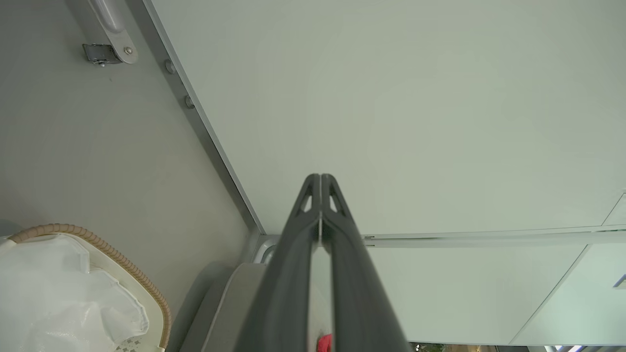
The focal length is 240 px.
What is the Euclidean distance between the point at (163, 283) and the point at (142, 45)?
[A] 0.97 m
[B] 0.33 m
[C] 0.57 m
[D] 0.20 m
[C] 0.57 m
How much more distant from the viewpoint is the point at (142, 45) than the point at (117, 55)?
[A] 0.12 m
[B] 0.08 m
[A] 0.12 m
distance camera the point at (424, 319)
[A] 1.12 m
[B] 3.21 m
[C] 1.90 m
[A] 1.12 m
What's the camera's distance to the point at (163, 283)?
[A] 0.55 m
[B] 0.29 m
[C] 2.07 m
[D] 1.07 m
[A] 0.55 m
Checking: how far is the point at (530, 101) from my camera right now?
[A] 0.29 m
[B] 0.48 m
[B] 0.48 m
